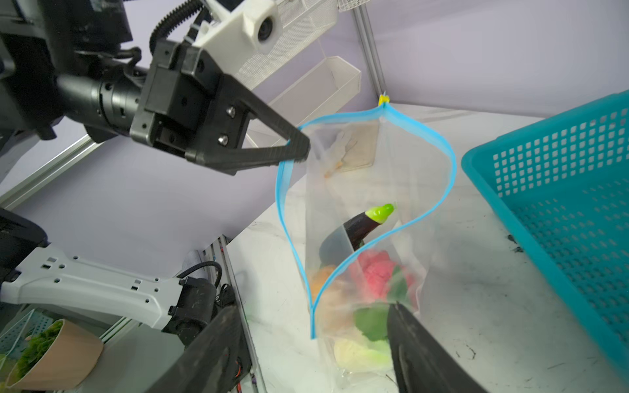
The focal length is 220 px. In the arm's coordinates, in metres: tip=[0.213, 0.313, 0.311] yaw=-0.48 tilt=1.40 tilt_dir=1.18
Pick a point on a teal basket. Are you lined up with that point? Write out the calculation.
Teal basket: pixel (549, 175)
Going straight down, the gripper lands: below the image
Gap right in the image ≈ 0.288 m
Gap up in the image ≈ 0.235 m
Image right, in the arm's axes = (cos(yaw), sin(yaw)) = (cos(-0.48), sin(-0.48)) = (0.887, -0.462)
Image up, in the arm's axes = (-sin(yaw), cos(yaw)) = (0.462, 0.887)
Move = gap right * image right + gap up * image up = 0.288 * (0.887, -0.462) + 0.235 * (0.462, 0.887) = (0.364, 0.075) m
Goal = tip + move = (0.213, 0.313) + (0.364, 0.075) = (0.577, 0.388) m
Distance to move = sqrt(0.364^2 + 0.075^2) = 0.372 m
Lined up (within 0.02 m)? 0.372 >= 0.02, so no
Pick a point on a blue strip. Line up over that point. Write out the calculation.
Blue strip: pixel (385, 111)
Going straight down, the gripper lands: below the image
Gap right in the image ≈ 0.075 m
Gap up in the image ≈ 0.154 m
Image right, in the arm's axes = (cos(yaw), sin(yaw)) = (cos(-0.48), sin(-0.48)) = (0.887, -0.462)
Image up, in the arm's axes = (-sin(yaw), cos(yaw)) = (0.462, 0.887)
Move = gap right * image right + gap up * image up = 0.075 * (0.887, -0.462) + 0.154 * (0.462, 0.887) = (0.138, 0.102) m
Goal = tip + move = (0.213, 0.313) + (0.138, 0.102) = (0.351, 0.415) m
Distance to move = sqrt(0.138^2 + 0.102^2) = 0.172 m
Lined up already (within 0.02 m)? 0.172 >= 0.02, so no
